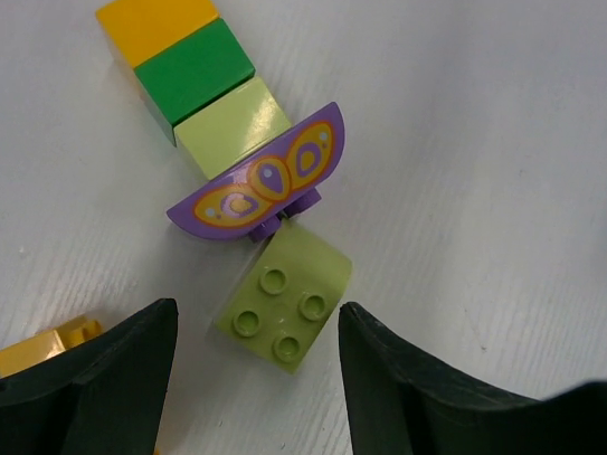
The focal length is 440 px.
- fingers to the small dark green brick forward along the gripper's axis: 43 mm
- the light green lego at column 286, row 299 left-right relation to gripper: Right
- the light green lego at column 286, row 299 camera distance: 144 mm
